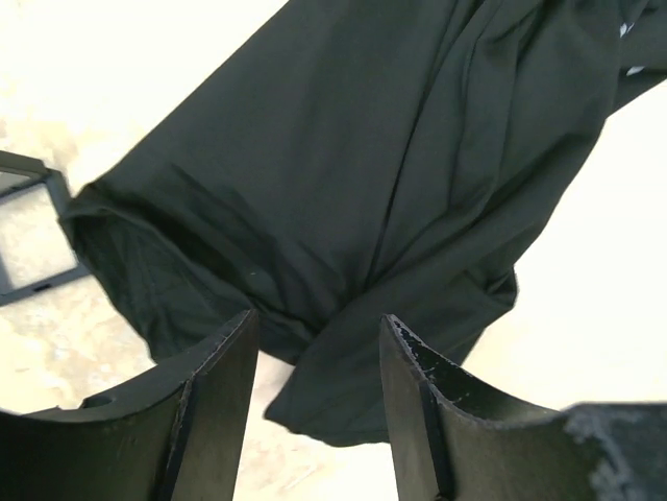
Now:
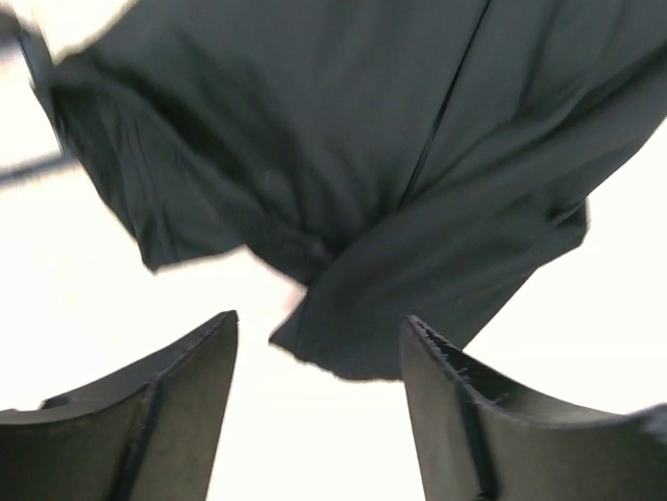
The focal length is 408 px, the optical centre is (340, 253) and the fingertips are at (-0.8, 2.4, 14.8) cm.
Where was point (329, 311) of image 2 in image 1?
[315, 382]
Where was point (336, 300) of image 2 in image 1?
[320, 371]
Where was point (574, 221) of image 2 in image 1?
[505, 289]
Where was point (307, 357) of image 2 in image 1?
[300, 428]
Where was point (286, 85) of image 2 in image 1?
[263, 203]
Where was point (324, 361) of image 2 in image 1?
[315, 430]
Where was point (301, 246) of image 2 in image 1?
[286, 329]
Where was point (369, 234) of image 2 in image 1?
[341, 314]
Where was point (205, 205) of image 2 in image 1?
[203, 301]
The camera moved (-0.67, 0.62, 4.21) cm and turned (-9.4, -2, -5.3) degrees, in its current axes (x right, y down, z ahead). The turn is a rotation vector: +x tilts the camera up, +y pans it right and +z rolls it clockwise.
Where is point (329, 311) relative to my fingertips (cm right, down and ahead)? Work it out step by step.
In image 1: (315, 382)
Lens distortion: small
Without the rotation = (315, 382) rotated by (9.4, 2, 5.3) degrees = (322, 309)
Parallax in x = 322 - 329 = -7 px, too small to triangulate
Depth ≈ 21.0 cm
Right of the camera = (x - centre x) × depth / focal length = (329 - 340) × 21.0 / 408 = -0.6 cm
Down from the camera = (y - centre y) × depth / focal length = (311 - 253) × 21.0 / 408 = 3.0 cm
From the fingertips = (right, down, depth) - fingertips = (-0.6, 3.0, 21.0) - (-0.8, 2.4, 14.8) = (0.2, 0.6, 6.2) cm
Between the fingers? no
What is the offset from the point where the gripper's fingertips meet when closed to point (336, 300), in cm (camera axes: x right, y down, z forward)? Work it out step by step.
In image 1: (320, 371)
Lens distortion: small
Without the rotation = (320, 371) rotated by (9.4, 2, 5.3) degrees = (327, 300)
Parallax in x = 327 - 336 = -9 px, too small to triangulate
Depth ≈ 20.9 cm
Right of the camera = (x - centre x) × depth / focal length = (336 - 340) × 20.9 / 408 = -0.2 cm
Down from the camera = (y - centre y) × depth / focal length = (300 - 253) × 20.9 / 408 = 2.4 cm
From the fingertips = (right, down, depth) - fingertips = (-0.2, 2.4, 20.9) - (-0.8, 2.4, 14.8) = (0.6, 0.0, 6.1) cm
Between the fingers? no
